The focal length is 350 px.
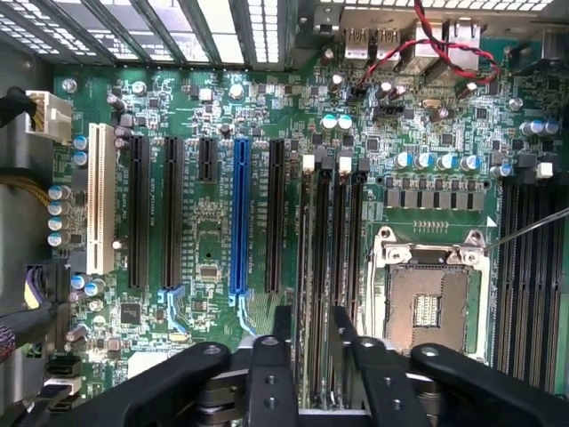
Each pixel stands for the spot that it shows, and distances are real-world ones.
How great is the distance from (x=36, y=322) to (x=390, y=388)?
0.501 ft

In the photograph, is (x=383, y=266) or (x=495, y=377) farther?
(x=383, y=266)

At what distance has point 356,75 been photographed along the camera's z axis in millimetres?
210

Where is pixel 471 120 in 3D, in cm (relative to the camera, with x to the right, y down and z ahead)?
(11.5, -5.9, 21.3)

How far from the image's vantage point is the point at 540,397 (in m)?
0.079

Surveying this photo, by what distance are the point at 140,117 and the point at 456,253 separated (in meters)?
0.209

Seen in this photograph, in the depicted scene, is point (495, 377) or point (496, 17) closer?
point (495, 377)

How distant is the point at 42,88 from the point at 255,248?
0.158 m

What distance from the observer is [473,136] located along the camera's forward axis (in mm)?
213

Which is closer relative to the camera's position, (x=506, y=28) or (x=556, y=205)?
(x=506, y=28)

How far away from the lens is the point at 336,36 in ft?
0.656

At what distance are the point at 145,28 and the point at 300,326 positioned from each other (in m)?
0.181

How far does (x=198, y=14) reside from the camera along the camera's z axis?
15.1 cm

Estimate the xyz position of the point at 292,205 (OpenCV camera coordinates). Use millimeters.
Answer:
(5, -8, 213)

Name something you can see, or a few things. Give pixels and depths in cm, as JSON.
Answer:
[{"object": "thin strip", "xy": [307, 258], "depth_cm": 21.2}, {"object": "processor socket", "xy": [427, 298], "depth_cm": 21.5}]

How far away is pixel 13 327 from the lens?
0.477ft

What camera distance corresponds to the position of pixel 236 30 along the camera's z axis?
0.533ft

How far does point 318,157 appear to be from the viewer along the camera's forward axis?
20.8 centimetres
